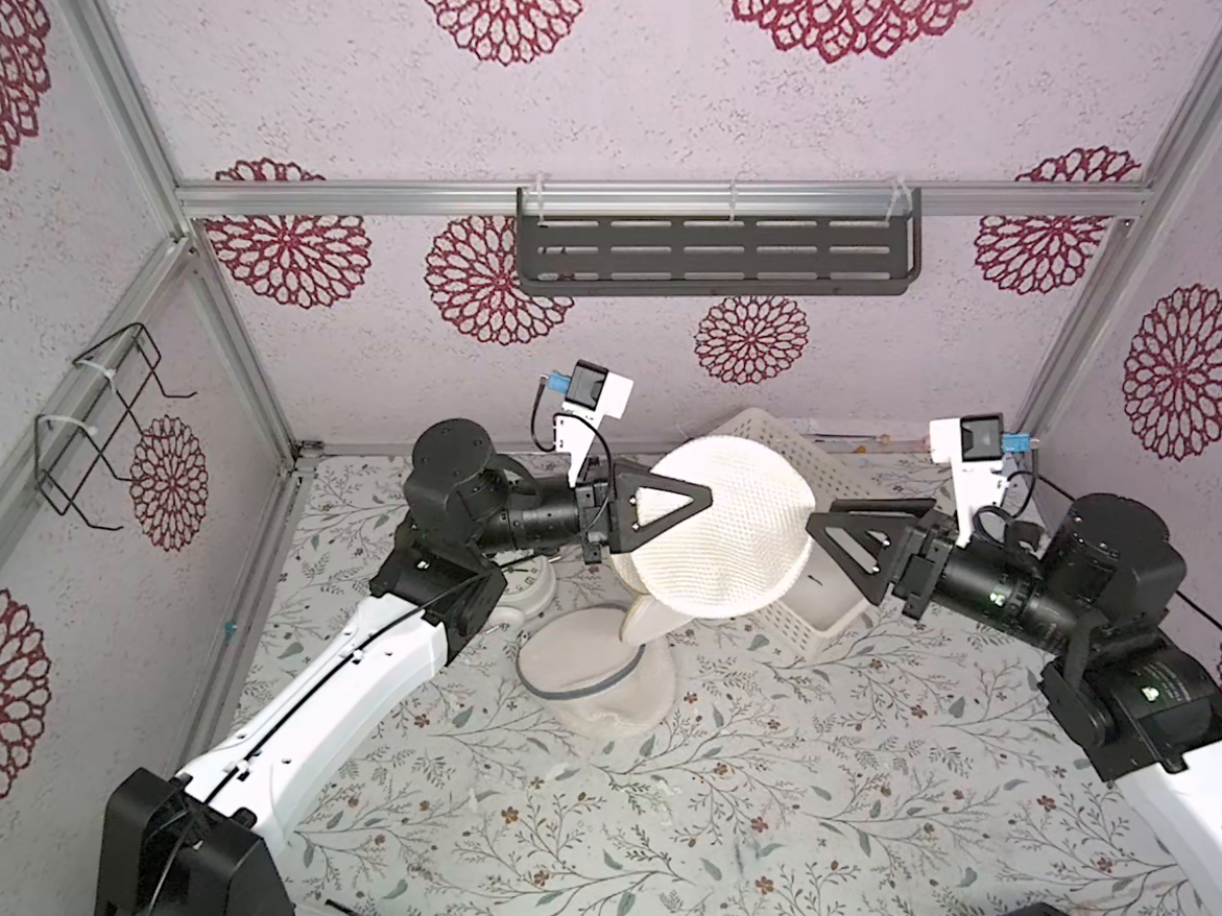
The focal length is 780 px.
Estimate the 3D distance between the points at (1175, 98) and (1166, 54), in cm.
5.4
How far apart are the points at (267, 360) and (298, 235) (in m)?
0.22
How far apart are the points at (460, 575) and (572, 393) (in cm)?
15.8
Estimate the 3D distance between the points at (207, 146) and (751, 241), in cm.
65.4
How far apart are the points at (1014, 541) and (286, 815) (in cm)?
49.4
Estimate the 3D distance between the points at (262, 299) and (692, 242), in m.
0.59
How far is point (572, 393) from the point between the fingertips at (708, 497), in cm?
13.5
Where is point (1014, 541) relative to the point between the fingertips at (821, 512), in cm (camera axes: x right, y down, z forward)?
10.9, 2.1, -8.7
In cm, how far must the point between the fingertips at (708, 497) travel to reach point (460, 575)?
20.1
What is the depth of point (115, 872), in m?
0.43
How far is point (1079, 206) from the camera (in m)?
0.98
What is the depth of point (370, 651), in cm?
51.5
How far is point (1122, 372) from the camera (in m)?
1.05
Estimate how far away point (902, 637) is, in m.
1.02
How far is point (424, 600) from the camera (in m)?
0.56
